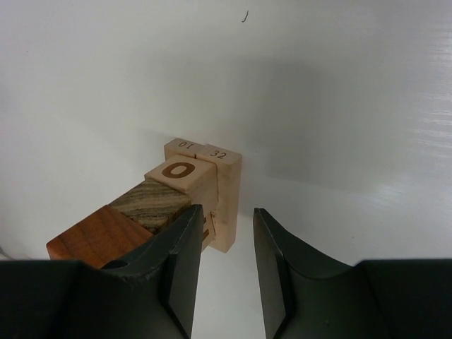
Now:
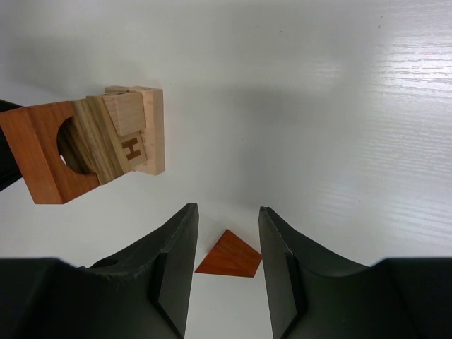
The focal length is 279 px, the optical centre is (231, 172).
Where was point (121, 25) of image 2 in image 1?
[190, 66]
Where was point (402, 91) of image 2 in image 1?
out of view
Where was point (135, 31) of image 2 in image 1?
[210, 77]
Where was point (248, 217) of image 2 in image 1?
hidden
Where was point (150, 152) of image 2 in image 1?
[219, 229]
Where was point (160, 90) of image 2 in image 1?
[239, 158]
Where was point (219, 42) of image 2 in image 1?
[341, 113]
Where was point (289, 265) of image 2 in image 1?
on the gripper
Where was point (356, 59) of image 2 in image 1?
out of view
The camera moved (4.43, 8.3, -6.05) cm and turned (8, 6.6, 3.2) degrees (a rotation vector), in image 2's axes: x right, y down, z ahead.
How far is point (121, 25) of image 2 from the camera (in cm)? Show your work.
Match in image 1: (190, 66)
Lens distortion: small
Corrected for the turn = (190, 66) rotated by (-8, -6.6, -3.2) degrees = (154, 110)
Disparity in y = 110 - 25 = 85 px
Pixels from centre = 110 - 172 = -62 px
Depth = (focal length * move down - pixels from centre * move ahead) / disparity = (279 * 8.3 - (-62) * (-6.05)) / 85 = (2315.7 - 375.1) / 85 = 1940.6 / 85 = 22.8 cm
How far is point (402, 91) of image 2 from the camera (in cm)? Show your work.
Match in image 1: out of view, so can't triangulate
Estimated depth: about 16.9 cm
